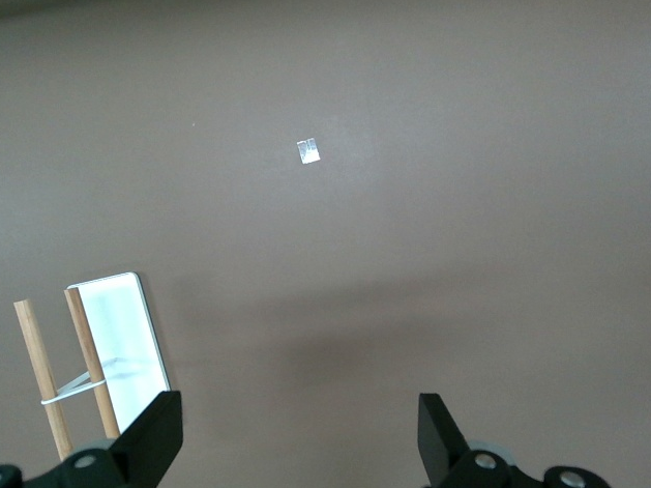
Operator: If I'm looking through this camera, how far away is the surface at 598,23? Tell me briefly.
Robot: Approximately 51.3 cm.
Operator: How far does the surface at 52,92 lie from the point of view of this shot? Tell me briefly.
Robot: 55.1 cm from the camera.
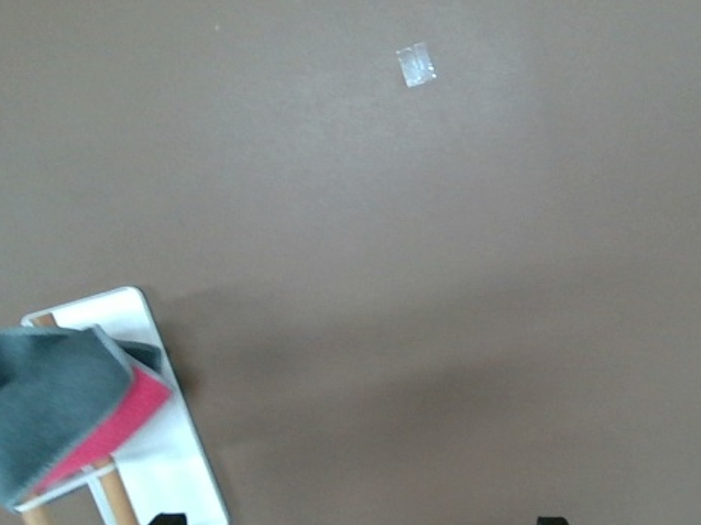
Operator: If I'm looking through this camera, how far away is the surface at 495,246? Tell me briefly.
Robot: Approximately 50.1 cm.
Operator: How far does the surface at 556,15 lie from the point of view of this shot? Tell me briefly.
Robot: 47.8 cm from the camera.
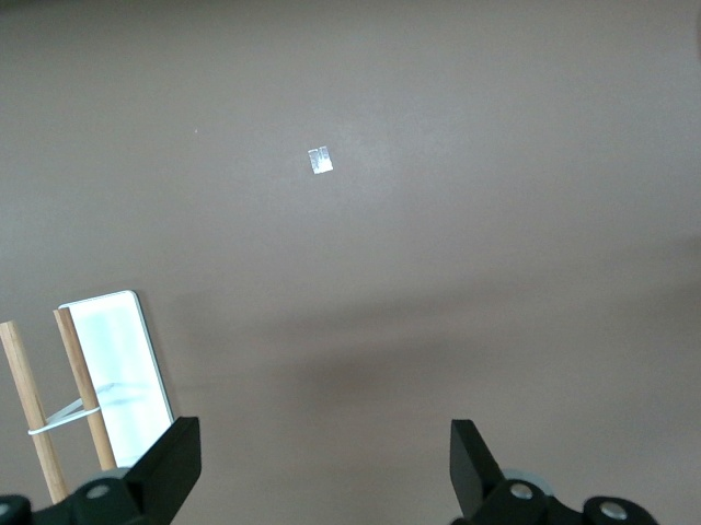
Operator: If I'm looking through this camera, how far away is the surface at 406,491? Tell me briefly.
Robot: Approximately 58.5 cm.
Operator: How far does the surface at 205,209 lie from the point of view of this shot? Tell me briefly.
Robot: 54.4 cm from the camera.
